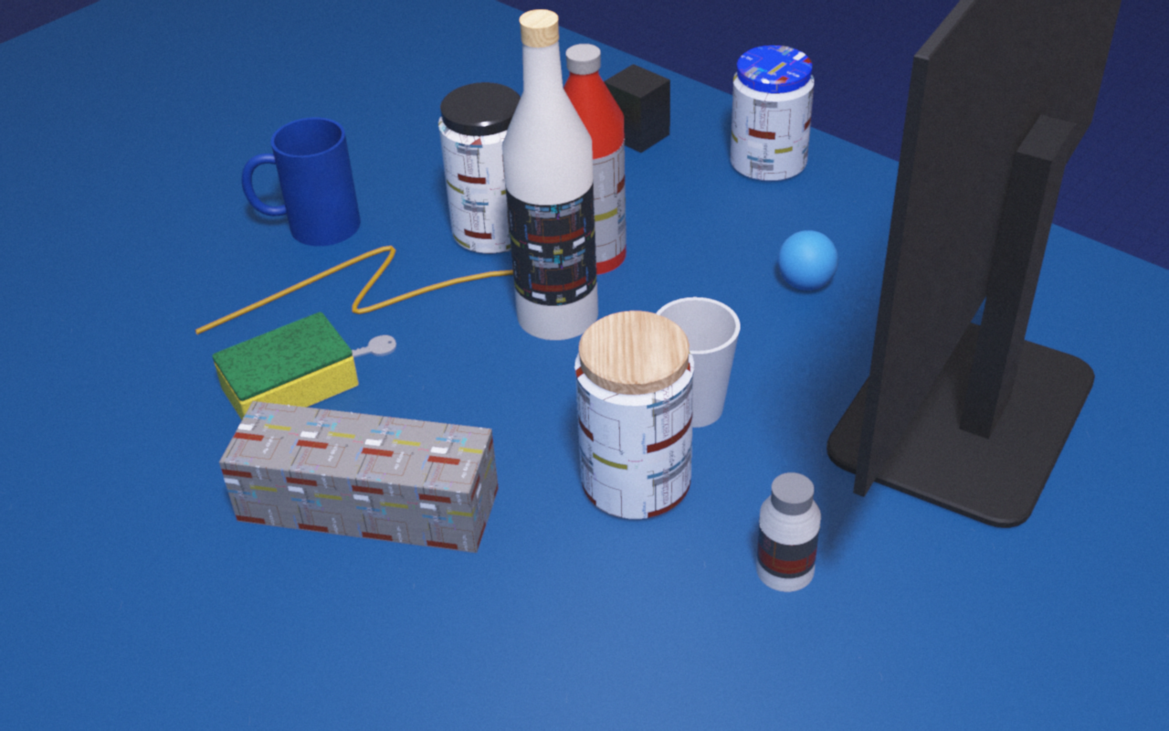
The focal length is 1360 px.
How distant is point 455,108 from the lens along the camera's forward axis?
1.27m

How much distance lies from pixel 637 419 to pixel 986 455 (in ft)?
1.01

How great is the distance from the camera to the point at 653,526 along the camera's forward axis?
1073mm

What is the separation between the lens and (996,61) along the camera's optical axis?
81.1 cm

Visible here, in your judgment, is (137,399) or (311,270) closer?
(137,399)

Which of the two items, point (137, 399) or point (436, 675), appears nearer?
point (436, 675)

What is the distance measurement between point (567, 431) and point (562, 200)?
0.640 ft

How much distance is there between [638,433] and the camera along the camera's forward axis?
3.313 ft

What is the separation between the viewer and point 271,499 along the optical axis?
106.5 cm

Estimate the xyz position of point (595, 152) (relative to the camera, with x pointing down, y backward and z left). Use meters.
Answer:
(-0.191, -1.223, -0.010)

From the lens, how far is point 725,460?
44.25 inches

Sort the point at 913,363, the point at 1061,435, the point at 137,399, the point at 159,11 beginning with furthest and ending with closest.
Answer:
the point at 159,11
the point at 137,399
the point at 1061,435
the point at 913,363

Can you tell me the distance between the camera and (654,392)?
0.99m

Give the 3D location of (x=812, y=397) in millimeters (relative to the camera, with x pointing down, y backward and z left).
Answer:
(27, -1177, -197)

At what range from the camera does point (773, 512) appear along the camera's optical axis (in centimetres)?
98.2

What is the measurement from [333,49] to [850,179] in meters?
0.66

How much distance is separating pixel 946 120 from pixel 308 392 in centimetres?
63.3
